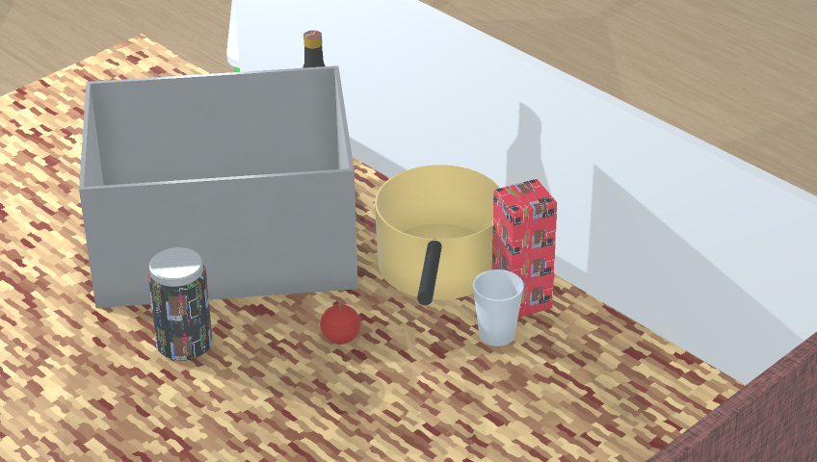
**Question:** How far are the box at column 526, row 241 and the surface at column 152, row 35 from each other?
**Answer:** 2.66 m

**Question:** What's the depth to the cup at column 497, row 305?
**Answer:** 2.61 m

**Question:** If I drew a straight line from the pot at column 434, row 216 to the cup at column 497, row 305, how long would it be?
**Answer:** 0.33 m

